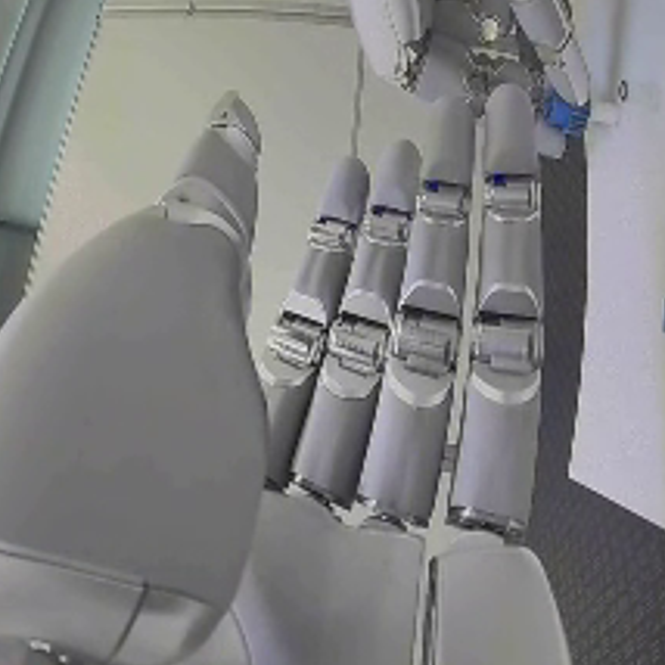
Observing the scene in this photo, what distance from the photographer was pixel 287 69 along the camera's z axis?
956 millimetres

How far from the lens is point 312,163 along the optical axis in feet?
3.141

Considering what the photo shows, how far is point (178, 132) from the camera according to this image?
0.954 metres

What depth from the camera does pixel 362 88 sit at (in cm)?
95.8

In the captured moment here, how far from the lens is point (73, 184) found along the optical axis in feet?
3.148

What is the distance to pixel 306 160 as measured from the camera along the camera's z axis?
0.957 metres

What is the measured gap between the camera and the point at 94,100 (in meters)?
0.957

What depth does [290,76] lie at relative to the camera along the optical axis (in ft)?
3.135

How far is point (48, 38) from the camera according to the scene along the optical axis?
1.351 meters
